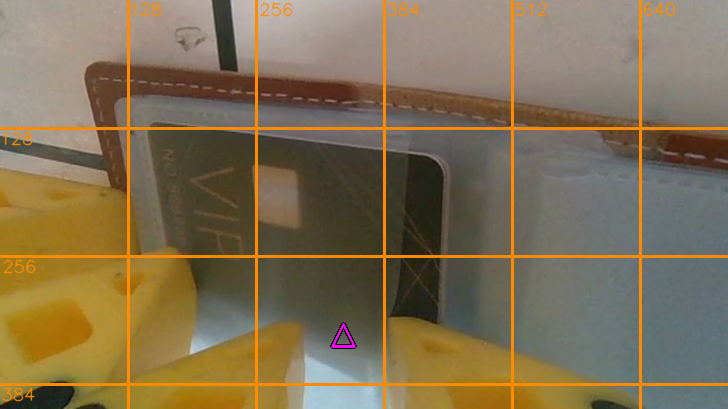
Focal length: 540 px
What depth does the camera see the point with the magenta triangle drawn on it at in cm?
Roughly 9.8 centimeters
